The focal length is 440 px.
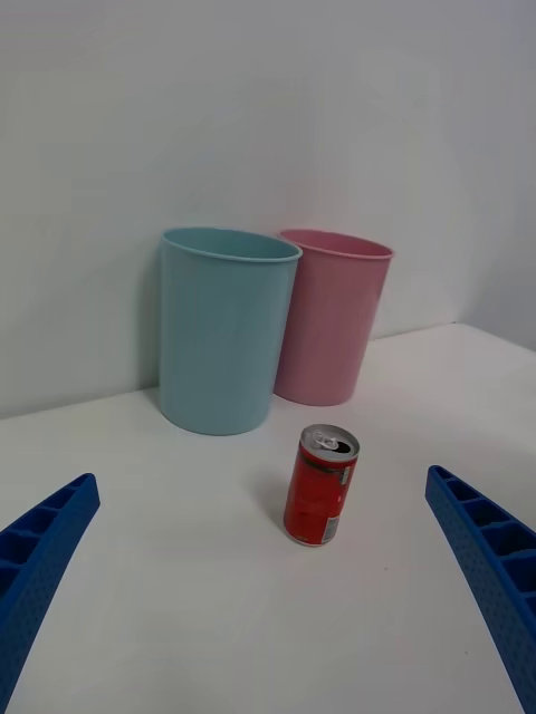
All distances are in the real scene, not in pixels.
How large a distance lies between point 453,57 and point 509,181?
0.345 m

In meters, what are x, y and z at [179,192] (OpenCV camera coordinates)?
(-0.106, -0.203, 0.531)

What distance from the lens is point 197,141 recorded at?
51.8 centimetres

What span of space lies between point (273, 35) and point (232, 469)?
1.682 ft

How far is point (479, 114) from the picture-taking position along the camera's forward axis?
0.788m

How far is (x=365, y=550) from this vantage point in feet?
1.332

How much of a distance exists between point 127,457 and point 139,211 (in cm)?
28.5

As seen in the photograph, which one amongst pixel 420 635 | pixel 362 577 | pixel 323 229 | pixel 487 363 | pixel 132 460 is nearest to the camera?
pixel 420 635

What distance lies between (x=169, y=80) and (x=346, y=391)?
452 millimetres

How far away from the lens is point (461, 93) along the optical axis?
0.739 metres

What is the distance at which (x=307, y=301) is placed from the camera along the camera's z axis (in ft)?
1.873

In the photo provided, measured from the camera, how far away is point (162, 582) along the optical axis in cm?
35.1

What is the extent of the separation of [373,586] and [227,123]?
0.525m

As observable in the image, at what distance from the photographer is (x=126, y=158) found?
48.1cm

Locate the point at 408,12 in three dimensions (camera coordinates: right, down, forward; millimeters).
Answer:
(199, -488, 611)

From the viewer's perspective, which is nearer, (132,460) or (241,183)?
(132,460)

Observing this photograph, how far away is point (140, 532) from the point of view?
395 mm

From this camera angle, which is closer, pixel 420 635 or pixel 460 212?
pixel 420 635

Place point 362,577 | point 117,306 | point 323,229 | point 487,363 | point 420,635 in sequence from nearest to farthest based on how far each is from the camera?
point 420,635 → point 362,577 → point 117,306 → point 323,229 → point 487,363

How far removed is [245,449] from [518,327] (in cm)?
109.9

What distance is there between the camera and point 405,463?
53.9 centimetres

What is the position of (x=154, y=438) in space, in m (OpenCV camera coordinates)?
(-0.134, 0.095, 0.524)

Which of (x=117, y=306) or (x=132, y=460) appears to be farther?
(x=117, y=306)
